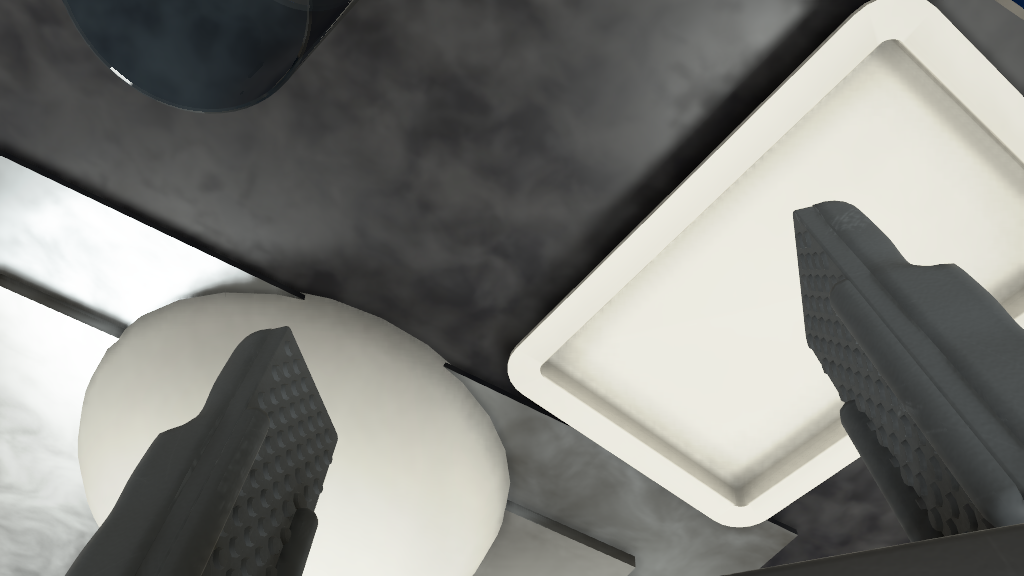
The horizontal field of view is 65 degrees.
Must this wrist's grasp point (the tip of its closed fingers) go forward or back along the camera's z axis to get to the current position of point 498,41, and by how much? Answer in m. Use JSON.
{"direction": "forward", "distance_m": 0.336}

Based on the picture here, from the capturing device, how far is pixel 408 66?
1.644 feet

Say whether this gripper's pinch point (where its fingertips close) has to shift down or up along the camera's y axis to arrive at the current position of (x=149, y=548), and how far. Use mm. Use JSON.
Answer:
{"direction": "down", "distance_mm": 25}

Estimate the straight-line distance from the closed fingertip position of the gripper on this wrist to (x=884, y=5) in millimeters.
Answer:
379

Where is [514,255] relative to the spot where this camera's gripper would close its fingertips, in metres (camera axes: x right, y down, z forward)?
(-0.005, -0.032, 0.415)

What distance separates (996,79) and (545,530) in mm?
472

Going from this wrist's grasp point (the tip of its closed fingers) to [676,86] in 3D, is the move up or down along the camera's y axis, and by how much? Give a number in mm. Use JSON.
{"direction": "up", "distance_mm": 134}

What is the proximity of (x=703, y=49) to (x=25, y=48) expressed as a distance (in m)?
0.429

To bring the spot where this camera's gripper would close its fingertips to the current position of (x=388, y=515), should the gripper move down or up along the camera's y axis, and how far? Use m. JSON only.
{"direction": "down", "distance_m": 0.150}

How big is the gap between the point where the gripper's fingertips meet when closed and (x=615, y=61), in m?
0.372

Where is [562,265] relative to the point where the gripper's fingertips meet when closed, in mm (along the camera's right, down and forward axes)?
(29, -24, 416)

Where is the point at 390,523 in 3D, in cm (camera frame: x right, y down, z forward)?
(-8.5, 16.5, 55.9)

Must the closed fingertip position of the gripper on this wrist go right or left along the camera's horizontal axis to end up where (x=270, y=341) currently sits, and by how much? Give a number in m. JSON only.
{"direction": "left", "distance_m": 0.052}

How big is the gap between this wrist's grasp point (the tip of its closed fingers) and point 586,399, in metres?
0.458

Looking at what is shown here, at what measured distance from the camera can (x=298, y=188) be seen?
0.552 m

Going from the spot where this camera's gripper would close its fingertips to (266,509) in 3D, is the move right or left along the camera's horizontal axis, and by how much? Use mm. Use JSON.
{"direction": "left", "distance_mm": 46}

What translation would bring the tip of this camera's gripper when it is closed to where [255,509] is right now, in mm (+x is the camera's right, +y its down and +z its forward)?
(-46, 26, -30)

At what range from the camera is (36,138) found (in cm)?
54.6

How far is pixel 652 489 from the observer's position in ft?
2.195

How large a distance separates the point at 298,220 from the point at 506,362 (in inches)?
7.43
